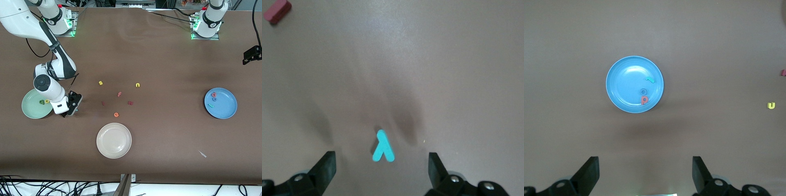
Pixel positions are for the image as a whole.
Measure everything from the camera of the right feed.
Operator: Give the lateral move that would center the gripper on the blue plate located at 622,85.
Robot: Left by 11.0 cm
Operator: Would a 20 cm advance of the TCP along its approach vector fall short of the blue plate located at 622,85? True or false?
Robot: True
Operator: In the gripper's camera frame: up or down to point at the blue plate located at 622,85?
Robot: Up
